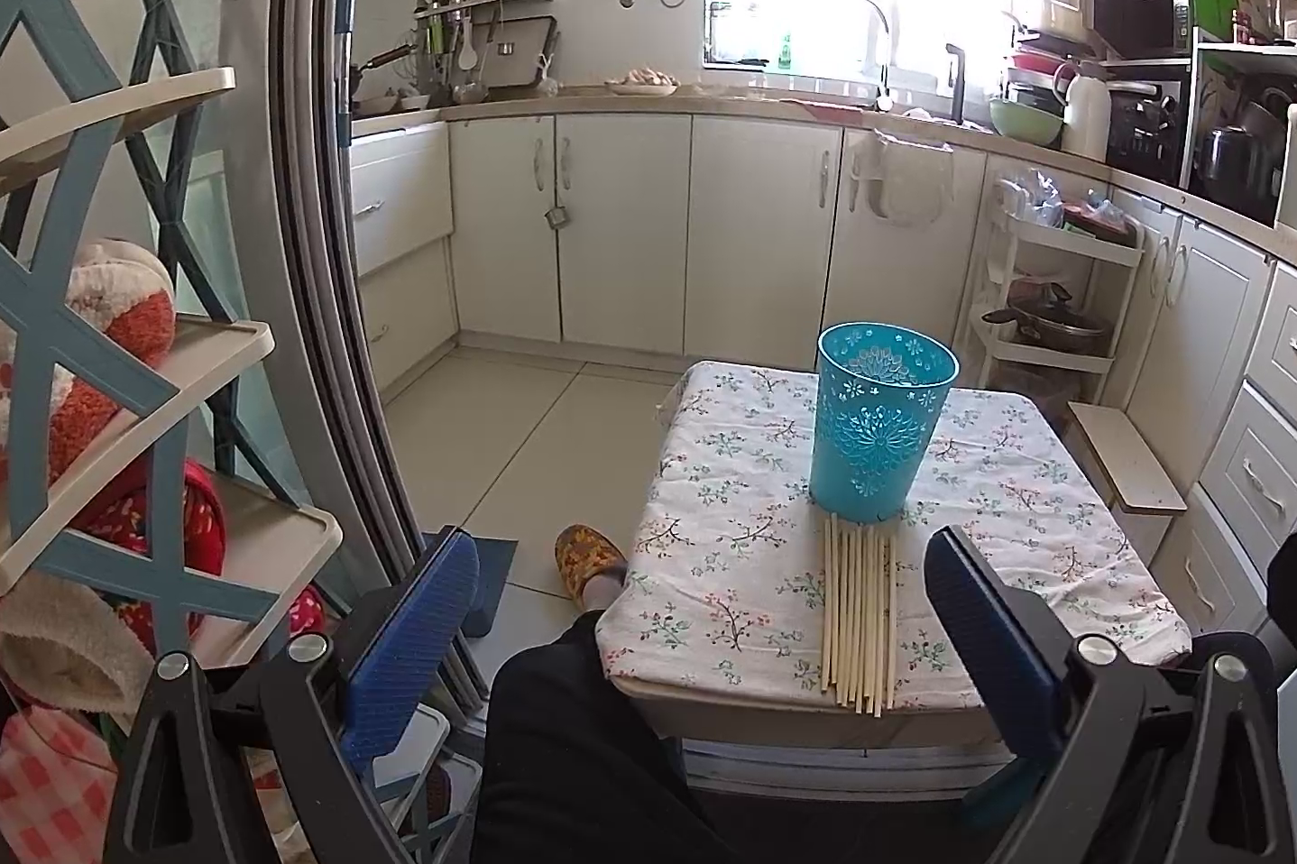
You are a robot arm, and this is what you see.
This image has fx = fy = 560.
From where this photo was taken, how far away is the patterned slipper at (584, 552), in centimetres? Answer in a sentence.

The distance between the lens and the patterned slipper at (584, 552) is 93.7 cm.

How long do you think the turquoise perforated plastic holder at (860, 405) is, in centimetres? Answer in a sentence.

Based on the photo, the length of the turquoise perforated plastic holder at (860, 405) is estimated at 19.4 cm.

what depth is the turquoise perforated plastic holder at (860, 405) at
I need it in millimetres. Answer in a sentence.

Relative to the camera, the turquoise perforated plastic holder at (860, 405) sits at a depth of 444 mm.

